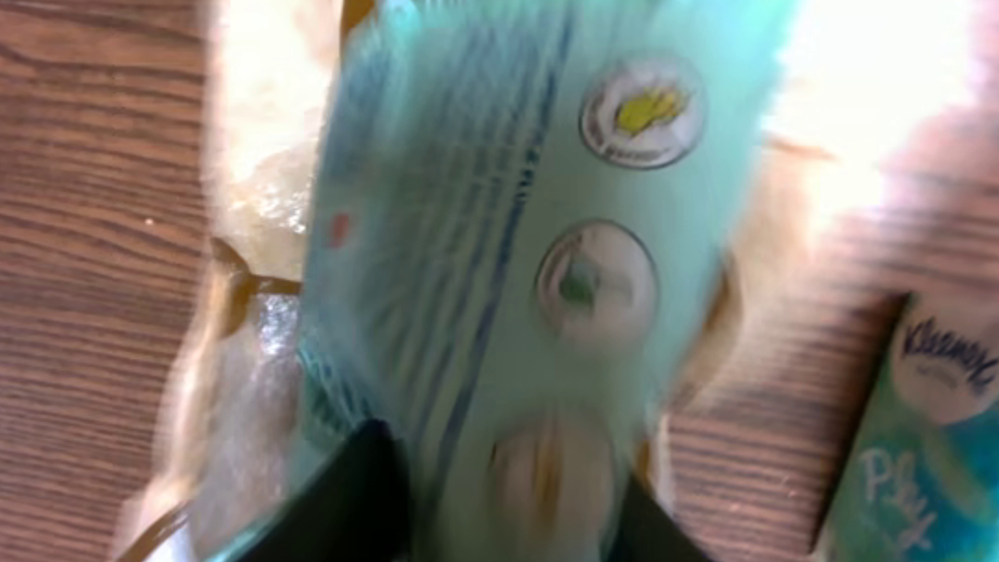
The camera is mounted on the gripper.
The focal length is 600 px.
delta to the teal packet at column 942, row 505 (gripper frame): right: 90 mm, down: 21 mm, forward: 8 mm
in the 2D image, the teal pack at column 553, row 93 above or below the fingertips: above
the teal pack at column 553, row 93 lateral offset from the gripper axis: right: 19 mm
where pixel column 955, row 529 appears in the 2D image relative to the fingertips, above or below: below
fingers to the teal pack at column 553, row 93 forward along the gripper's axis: 56 mm
